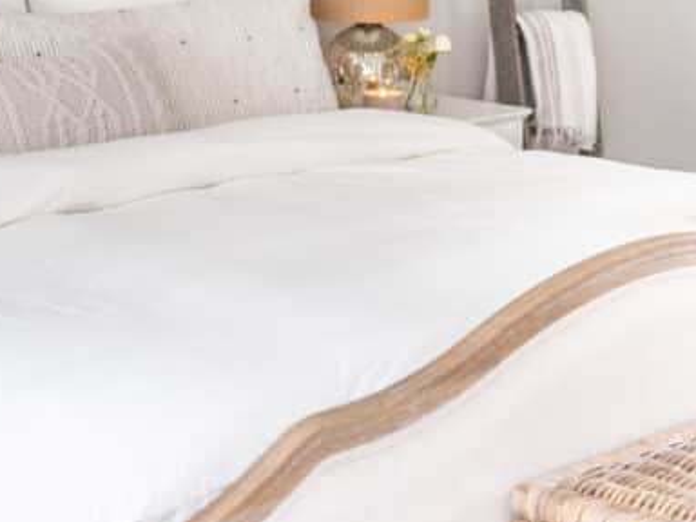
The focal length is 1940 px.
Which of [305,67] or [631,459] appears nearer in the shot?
[631,459]

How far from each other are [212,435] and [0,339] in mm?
422

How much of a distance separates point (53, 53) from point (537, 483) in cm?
152

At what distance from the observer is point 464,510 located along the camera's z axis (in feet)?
7.67

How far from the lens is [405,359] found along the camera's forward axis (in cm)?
235

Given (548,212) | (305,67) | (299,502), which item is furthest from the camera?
(305,67)

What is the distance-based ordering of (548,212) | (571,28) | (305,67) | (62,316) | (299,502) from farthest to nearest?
(571,28)
(305,67)
(548,212)
(62,316)
(299,502)

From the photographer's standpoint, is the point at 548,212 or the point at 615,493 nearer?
the point at 615,493

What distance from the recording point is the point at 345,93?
443cm

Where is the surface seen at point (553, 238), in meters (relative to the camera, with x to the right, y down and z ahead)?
(0.30, -0.03, 2.87)

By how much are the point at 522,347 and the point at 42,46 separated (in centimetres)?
153

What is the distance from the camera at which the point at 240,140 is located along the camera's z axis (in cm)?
348

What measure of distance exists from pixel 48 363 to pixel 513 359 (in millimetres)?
556

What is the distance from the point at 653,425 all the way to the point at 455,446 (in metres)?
0.41

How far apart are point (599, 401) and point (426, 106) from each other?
85.1 inches

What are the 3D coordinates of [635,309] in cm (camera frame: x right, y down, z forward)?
(38, 6, 256)

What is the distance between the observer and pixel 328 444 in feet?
7.07

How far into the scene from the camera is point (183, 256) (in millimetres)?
2829

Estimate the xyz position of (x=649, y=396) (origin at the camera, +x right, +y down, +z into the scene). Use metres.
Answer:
(0.41, 0.18, 2.60)

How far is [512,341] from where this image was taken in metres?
2.38

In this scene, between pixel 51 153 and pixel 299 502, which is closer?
pixel 299 502

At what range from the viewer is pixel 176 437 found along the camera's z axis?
2127mm

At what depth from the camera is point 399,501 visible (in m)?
2.25
